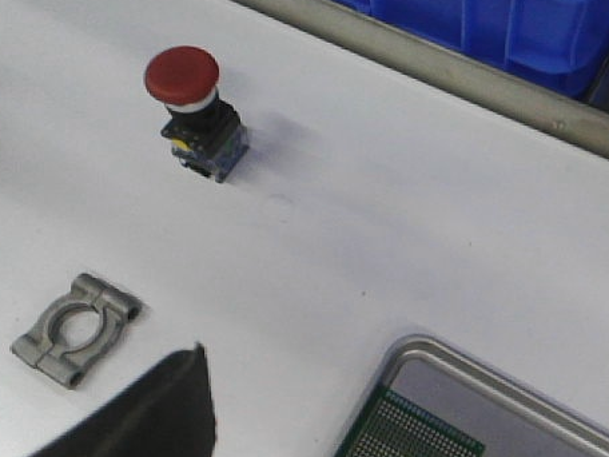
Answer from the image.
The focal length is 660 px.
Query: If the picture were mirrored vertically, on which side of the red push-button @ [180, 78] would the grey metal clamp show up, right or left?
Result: Left
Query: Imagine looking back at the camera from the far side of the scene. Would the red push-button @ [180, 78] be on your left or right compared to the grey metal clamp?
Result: Left
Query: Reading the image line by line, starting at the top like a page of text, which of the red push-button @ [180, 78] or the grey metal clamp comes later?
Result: The grey metal clamp
